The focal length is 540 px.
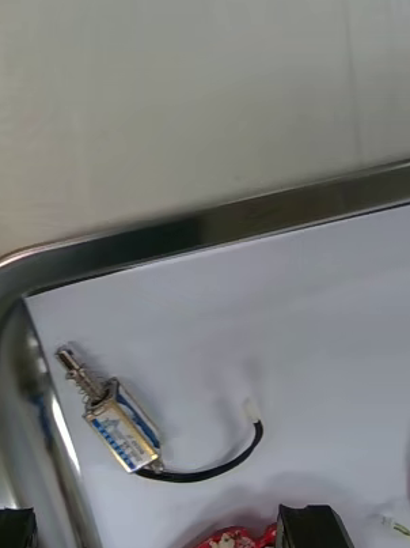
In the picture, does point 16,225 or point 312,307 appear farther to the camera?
point 312,307

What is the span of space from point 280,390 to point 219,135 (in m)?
0.100

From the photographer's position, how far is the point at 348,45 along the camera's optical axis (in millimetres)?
181

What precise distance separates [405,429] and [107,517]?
0.128 metres

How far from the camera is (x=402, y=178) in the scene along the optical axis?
0.163m

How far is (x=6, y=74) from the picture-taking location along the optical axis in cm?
16.0

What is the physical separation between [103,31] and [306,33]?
0.216 ft

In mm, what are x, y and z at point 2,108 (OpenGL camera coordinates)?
(-64, 52, -163)

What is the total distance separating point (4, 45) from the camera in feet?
0.519

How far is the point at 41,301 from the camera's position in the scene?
17.9cm

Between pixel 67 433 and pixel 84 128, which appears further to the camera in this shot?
pixel 67 433

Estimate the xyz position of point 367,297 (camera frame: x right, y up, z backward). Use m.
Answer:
(0.061, -0.009, -0.208)

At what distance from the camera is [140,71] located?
6.64 inches

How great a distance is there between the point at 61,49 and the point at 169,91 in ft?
0.118

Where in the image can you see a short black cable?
(204, 475)

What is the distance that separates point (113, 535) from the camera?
0.215 metres

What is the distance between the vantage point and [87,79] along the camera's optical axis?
0.166m

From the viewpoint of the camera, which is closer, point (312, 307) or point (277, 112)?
point (277, 112)
